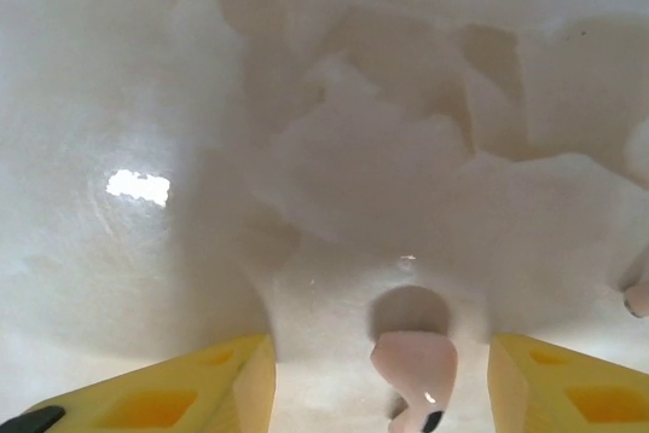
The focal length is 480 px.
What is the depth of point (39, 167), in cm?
7.6
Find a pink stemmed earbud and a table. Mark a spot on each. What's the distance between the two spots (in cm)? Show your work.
Pink stemmed earbud: pixel (416, 377), depth ~ 9.1 cm
Table: pixel (354, 62), depth ~ 7.3 cm
Offset in the image plane ~ 5.7 cm
Depth offset = 9.1 - 7.3 = 1.8 cm
Distance = sqrt(offset in the image plane**2 + depth offset**2) = sqrt(5.7**2 + 1.8**2) = 6.0 cm
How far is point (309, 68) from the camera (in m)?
0.073
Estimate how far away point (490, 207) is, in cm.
8.6
